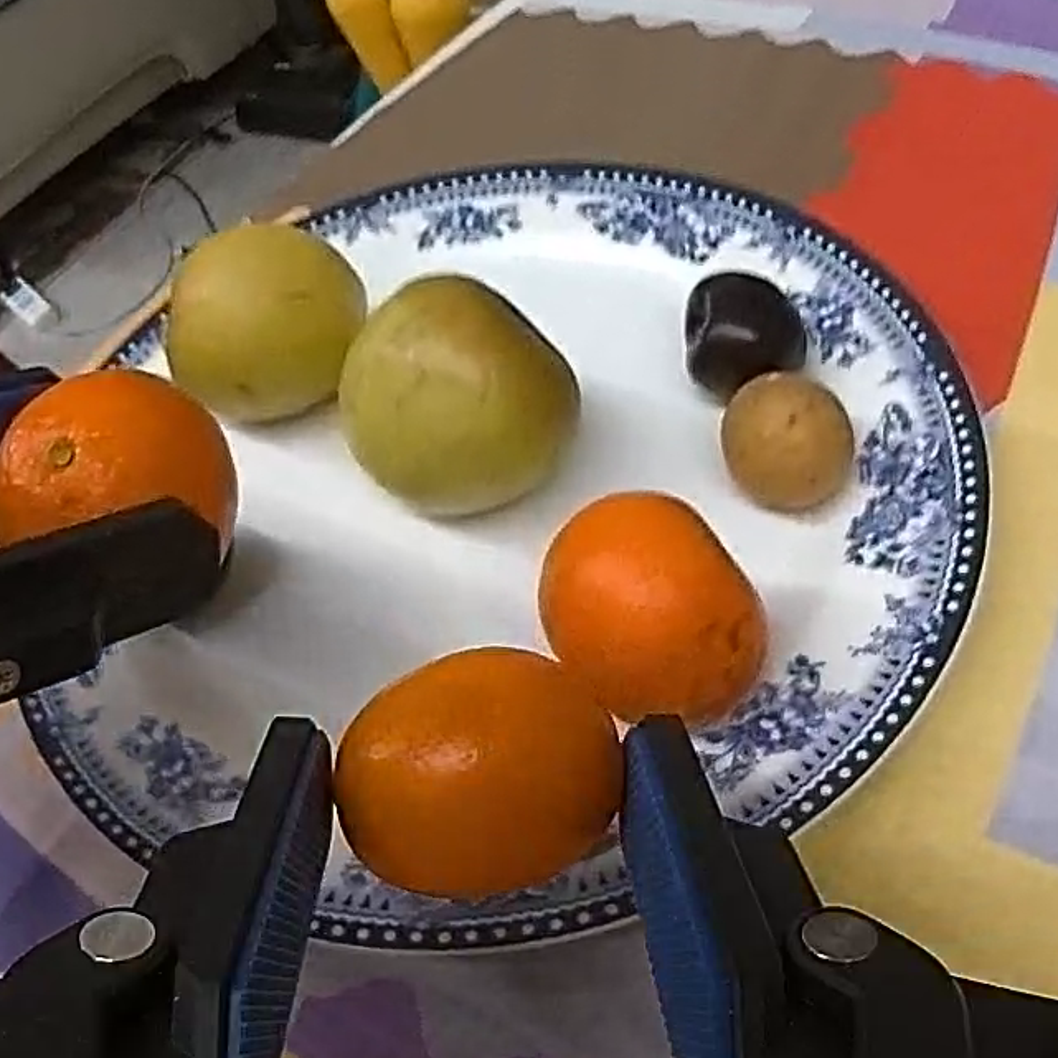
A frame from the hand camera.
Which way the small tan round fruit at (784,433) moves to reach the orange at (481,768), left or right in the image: left.
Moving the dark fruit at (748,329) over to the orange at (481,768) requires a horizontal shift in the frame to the left.
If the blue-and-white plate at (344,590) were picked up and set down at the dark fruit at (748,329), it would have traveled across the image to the right.
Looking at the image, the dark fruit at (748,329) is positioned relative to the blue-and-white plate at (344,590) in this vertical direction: up.
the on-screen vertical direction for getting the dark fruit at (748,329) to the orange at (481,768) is down
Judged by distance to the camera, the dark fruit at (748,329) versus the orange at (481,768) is farther.
